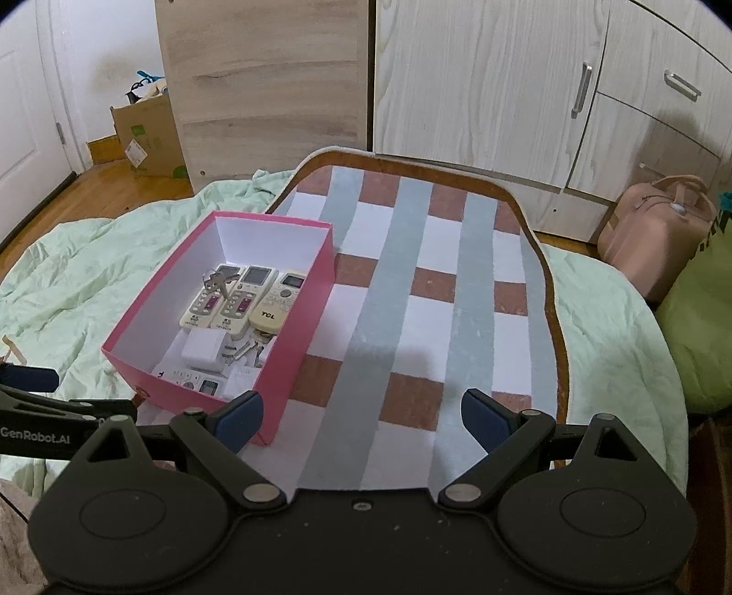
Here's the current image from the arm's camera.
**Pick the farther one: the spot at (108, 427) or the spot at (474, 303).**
The spot at (474, 303).

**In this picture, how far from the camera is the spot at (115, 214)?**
73.8 cm.

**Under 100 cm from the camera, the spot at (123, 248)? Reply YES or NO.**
YES.

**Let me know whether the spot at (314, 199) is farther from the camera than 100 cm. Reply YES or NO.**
NO.

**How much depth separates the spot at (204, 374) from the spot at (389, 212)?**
22.4 cm.

